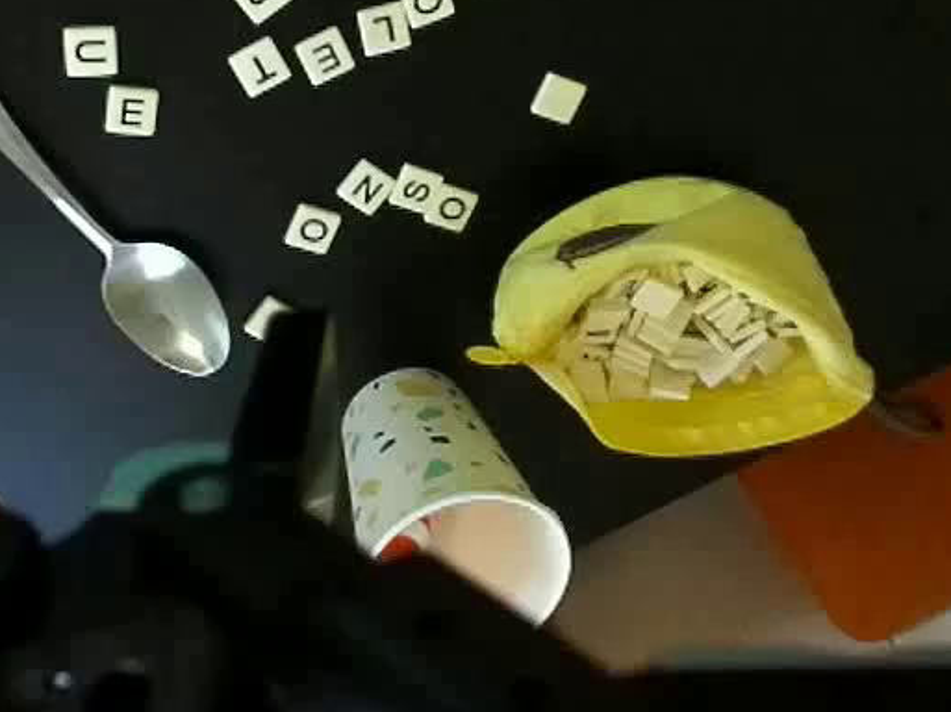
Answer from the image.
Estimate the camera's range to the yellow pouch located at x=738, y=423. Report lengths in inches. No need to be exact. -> 25
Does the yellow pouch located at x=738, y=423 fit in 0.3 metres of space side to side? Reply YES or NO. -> YES.
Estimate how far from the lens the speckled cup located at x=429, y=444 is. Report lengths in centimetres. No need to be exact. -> 56
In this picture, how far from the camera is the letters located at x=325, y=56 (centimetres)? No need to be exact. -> 55
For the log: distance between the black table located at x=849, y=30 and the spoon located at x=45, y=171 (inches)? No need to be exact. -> 14
